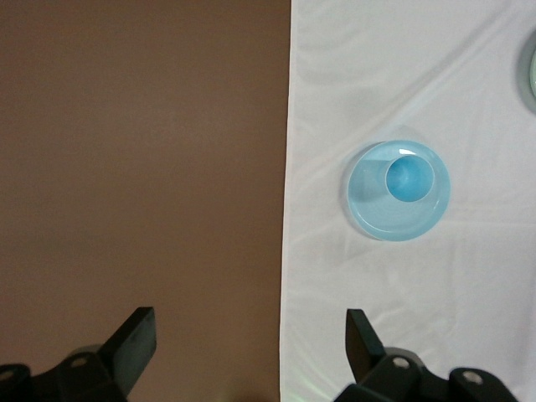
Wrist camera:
<question>Would the gripper need to open less wide for the blue plate at <377, 216> than for the blue cup?</question>
<answer>No.</answer>
<question>Would the gripper need to open less wide for the blue plate at <377, 216> than for the blue cup?</question>
<answer>No.</answer>
